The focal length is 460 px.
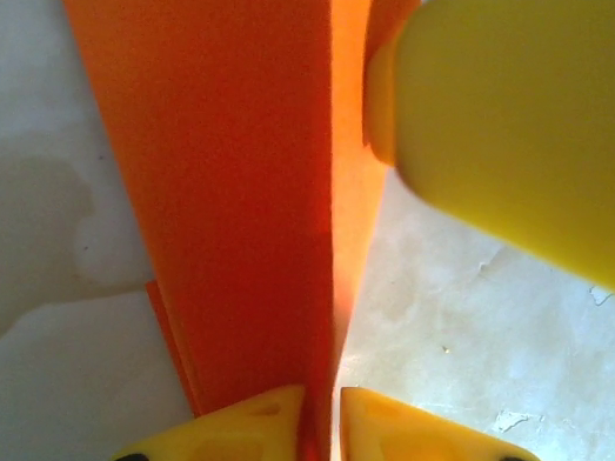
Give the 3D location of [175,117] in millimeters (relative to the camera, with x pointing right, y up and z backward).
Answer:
(-22, 19, -80)

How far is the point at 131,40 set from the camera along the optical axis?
0.246 ft

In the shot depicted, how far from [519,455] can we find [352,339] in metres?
0.04

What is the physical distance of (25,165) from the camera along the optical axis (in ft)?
0.23

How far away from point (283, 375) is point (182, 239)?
3.3cm

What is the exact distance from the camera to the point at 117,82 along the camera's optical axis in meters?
0.07

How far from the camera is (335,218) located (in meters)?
0.09

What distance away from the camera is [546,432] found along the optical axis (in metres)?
0.13

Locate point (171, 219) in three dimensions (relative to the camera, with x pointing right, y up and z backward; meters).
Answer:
(-0.024, 0.002, -0.081)

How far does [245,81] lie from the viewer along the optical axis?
0.08 m

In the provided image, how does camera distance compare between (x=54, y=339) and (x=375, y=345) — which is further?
(x=375, y=345)

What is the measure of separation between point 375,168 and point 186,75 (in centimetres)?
4.2

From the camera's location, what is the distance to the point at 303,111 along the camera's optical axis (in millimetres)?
88

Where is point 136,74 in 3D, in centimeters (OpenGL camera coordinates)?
(-2.8, 2.5, -7.6)

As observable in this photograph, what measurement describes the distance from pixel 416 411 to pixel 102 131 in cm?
7.0

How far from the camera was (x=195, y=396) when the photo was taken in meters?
0.09

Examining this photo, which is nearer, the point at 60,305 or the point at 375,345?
the point at 60,305

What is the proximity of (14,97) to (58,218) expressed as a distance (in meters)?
0.02

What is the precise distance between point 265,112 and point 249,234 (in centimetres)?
2.3

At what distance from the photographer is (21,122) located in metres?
0.07
